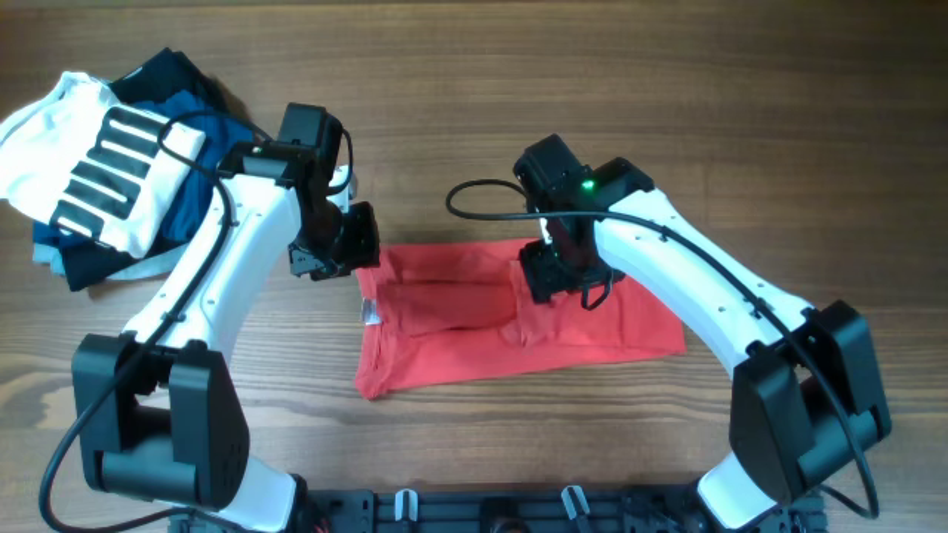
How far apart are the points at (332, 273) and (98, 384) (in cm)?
34.7
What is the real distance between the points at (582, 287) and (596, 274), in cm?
2.1
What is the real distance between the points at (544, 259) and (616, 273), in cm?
8.2
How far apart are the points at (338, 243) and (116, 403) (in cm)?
32.0
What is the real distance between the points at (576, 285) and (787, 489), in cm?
33.7
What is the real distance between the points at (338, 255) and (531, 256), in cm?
21.3
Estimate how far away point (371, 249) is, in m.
0.73
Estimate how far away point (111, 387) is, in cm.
42.5
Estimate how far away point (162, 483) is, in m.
0.45
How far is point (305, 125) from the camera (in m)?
0.66
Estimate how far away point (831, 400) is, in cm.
46.9
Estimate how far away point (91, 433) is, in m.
0.44
